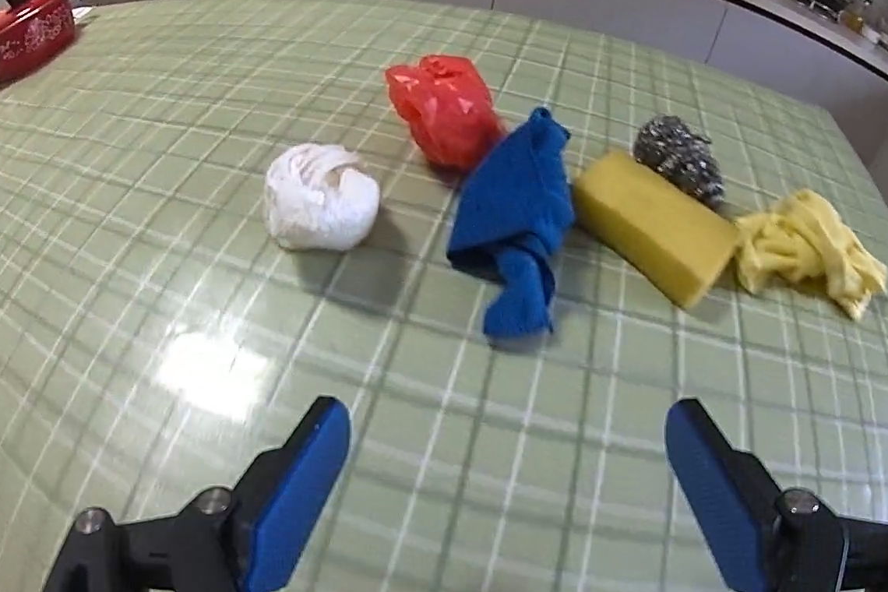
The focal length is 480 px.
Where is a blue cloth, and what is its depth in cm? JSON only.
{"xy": [520, 223], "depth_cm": 22.6}
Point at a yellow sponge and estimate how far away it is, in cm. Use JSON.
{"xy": [657, 227], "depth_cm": 25.7}
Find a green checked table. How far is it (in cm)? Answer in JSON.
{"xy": [127, 293], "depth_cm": 20.4}
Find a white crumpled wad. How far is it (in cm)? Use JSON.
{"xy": [319, 209], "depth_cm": 21.5}
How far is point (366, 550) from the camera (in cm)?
15.5
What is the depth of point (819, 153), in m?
0.411
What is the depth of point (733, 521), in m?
0.072
